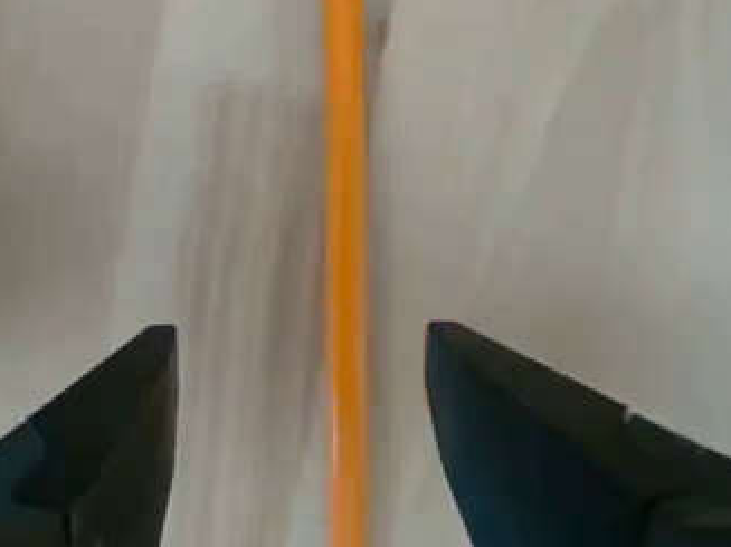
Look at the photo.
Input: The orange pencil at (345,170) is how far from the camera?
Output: 6 inches
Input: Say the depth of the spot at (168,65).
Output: 6 inches
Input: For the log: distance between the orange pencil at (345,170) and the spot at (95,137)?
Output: 2 inches
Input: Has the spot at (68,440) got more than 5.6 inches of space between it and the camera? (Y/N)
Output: N
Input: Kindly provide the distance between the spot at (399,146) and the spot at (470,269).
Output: 1 inch
